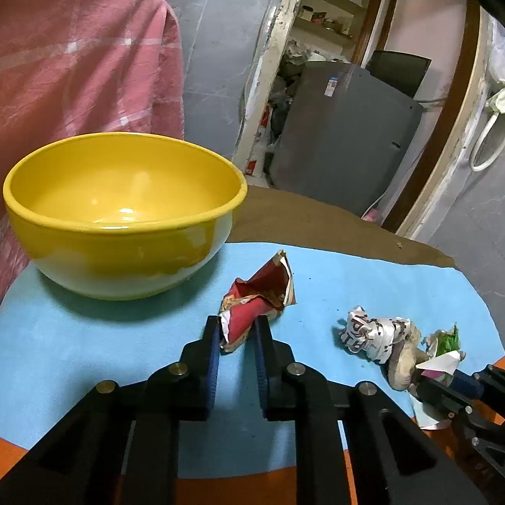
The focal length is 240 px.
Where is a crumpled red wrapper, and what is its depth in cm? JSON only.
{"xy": [264, 291], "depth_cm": 12.9}
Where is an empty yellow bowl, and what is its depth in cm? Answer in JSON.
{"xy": [116, 260], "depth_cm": 7.6}
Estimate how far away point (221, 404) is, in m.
0.098
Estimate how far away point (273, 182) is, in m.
1.369
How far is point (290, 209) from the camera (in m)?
0.225
